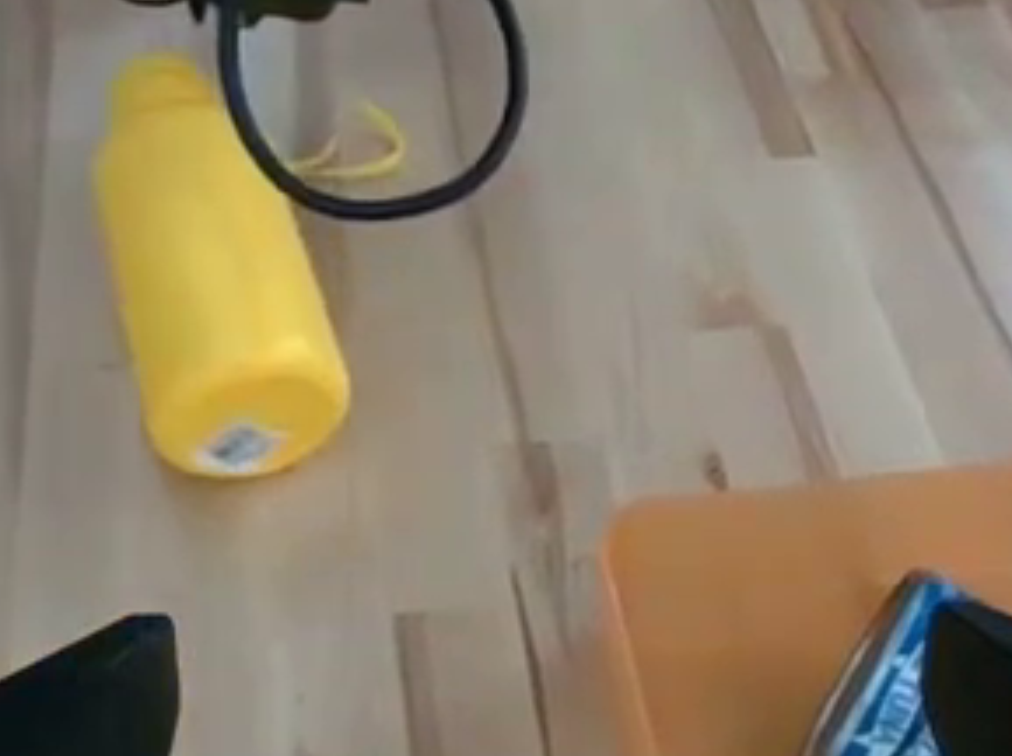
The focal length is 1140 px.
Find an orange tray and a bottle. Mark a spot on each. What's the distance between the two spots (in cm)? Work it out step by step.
Orange tray: pixel (751, 575), depth ≈ 38.8 cm
Bottle: pixel (222, 313), depth ≈ 38.0 cm
Gap across the image ≈ 19.9 cm
Depth gap = 38.8 - 38.0 = 0.8 cm
Distance = √(gap across the image² + depth gap²) = √(19.9² + 0.8²) = 19.9 cm
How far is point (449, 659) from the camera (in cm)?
39.0
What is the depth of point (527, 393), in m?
0.449
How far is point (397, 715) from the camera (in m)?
0.379
